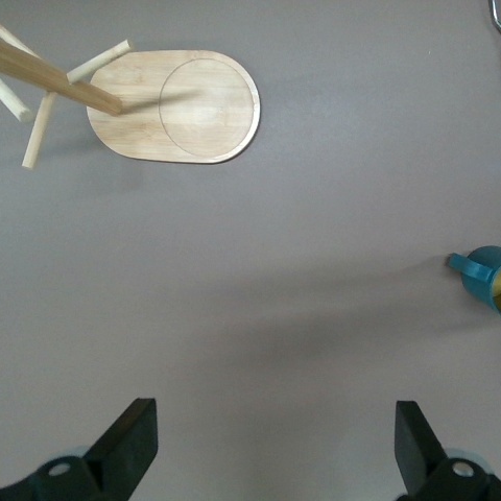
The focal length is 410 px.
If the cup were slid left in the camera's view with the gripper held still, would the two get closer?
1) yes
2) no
1) yes
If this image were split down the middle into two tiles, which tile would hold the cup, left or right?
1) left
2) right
2) right
